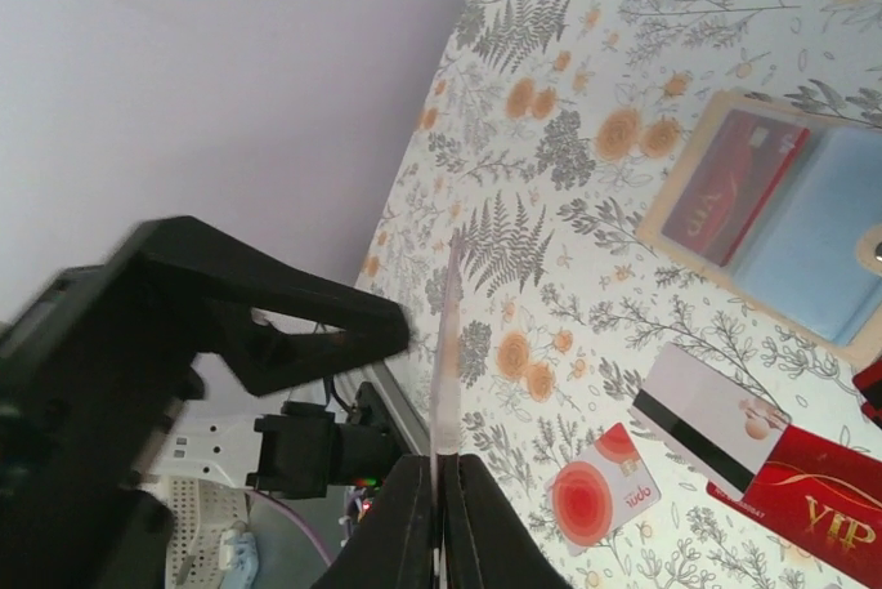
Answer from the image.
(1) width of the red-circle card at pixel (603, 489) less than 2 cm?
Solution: no
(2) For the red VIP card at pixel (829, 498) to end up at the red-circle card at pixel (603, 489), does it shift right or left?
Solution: left
